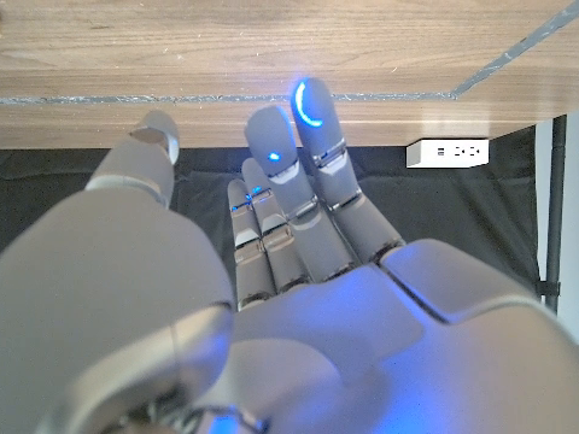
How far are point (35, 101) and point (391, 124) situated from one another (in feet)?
1.669

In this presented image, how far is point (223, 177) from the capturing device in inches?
24.02

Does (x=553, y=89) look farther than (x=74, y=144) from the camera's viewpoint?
No

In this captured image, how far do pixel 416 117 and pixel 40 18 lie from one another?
1.451ft

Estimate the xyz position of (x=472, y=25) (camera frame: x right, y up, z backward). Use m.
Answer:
(0.145, 0.140, -0.218)

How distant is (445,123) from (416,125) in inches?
1.76

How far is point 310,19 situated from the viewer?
0.683 feet

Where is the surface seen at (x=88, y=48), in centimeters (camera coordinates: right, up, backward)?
(-17.6, 13.5, -24.0)

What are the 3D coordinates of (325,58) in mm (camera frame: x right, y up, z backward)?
(34, 139, -260)

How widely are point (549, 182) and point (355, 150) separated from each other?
1.239 ft

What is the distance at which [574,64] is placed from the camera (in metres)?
0.277

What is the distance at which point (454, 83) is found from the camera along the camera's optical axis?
1.031 feet

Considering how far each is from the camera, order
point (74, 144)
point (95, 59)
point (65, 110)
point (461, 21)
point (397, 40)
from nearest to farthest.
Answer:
point (461, 21) < point (397, 40) < point (95, 59) < point (65, 110) < point (74, 144)

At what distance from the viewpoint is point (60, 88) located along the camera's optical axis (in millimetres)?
314

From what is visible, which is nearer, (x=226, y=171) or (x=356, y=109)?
(x=356, y=109)

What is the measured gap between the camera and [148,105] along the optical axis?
14.29 inches

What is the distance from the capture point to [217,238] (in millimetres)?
616

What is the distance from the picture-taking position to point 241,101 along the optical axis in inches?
13.96

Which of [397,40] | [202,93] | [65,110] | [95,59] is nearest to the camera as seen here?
[397,40]

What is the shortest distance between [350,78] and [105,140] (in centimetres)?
48.2

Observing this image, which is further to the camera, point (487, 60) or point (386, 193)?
point (386, 193)

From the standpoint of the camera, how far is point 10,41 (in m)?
0.228

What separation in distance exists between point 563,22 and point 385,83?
0.143m
